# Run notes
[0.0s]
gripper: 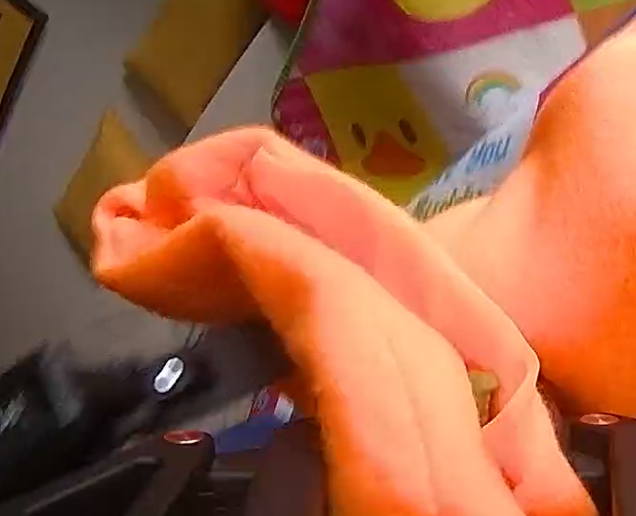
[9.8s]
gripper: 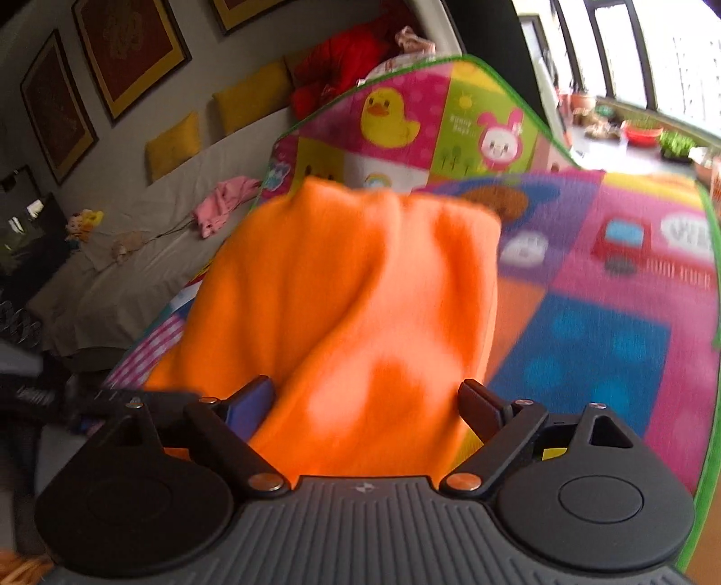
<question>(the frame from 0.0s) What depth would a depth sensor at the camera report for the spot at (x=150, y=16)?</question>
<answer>The spot at (x=150, y=16) sits about 1.58 m away.</answer>
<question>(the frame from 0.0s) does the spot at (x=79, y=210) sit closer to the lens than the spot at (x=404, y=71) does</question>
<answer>no</answer>
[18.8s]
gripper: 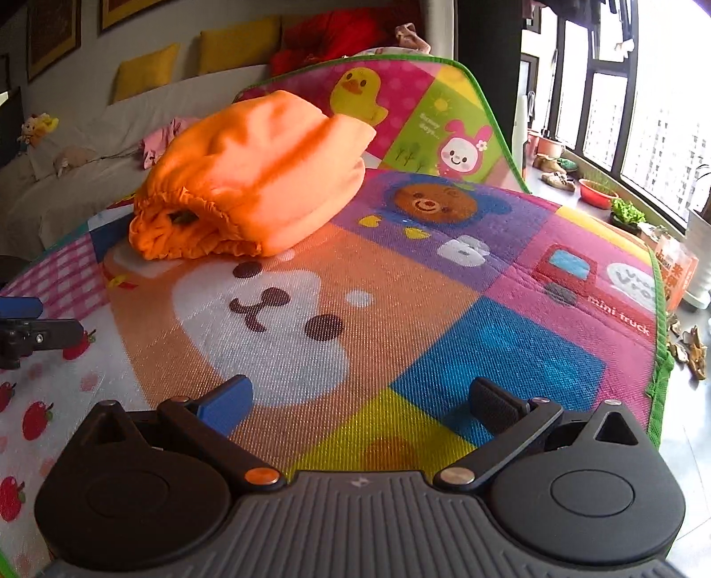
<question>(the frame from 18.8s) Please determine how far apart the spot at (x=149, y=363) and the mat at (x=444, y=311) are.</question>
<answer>Roughly 0.18 m.</answer>
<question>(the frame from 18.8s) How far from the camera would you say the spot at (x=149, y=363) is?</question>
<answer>Its depth is about 0.16 m.</answer>
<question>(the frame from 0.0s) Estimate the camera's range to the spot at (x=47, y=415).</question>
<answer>Estimated at 0.16 m.</answer>
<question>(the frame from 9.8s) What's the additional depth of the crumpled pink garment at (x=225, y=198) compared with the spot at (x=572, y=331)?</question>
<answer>Looks like 0.88 m.</answer>
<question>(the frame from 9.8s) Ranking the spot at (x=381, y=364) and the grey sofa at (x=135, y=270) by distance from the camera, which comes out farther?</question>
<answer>The grey sofa at (x=135, y=270) is farther.</answer>
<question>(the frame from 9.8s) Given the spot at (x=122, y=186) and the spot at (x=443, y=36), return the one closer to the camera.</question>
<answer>Looks like the spot at (x=443, y=36).</answer>
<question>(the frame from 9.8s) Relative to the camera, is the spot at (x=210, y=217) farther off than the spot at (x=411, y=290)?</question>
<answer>yes</answer>
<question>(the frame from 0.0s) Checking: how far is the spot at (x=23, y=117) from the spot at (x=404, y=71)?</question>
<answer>1.50 m or so.</answer>
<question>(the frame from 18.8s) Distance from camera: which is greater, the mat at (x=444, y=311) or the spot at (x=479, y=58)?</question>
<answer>The spot at (x=479, y=58) is deeper.</answer>
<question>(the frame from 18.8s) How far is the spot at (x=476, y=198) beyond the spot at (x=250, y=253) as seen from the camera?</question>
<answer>Something like 0.09 m.</answer>
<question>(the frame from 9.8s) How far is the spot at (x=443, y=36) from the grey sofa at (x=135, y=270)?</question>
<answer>I'd say 1.41 m.</answer>
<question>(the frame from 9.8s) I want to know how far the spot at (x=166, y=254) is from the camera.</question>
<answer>Roughly 1.07 m.</answer>
